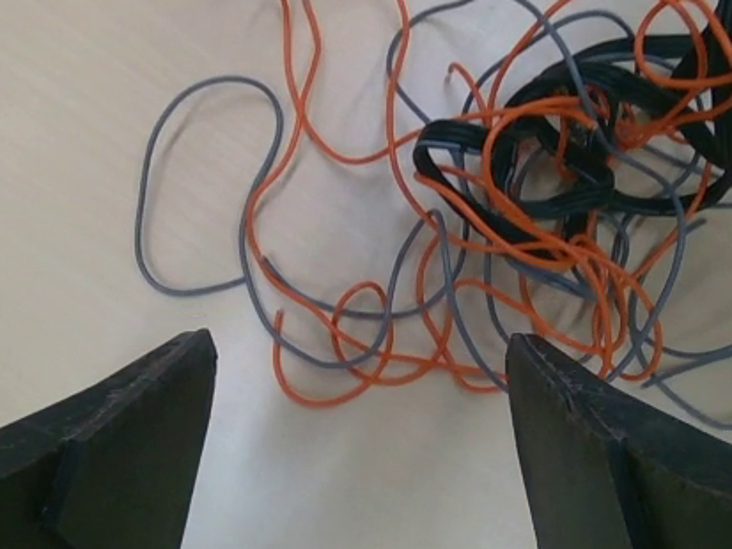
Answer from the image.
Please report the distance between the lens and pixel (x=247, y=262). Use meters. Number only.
0.224
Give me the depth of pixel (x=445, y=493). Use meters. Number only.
0.222
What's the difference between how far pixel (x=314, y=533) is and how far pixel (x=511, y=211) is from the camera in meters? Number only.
0.044
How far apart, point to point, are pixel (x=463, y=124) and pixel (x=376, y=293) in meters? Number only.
0.077
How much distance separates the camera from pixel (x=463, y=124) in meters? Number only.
0.161
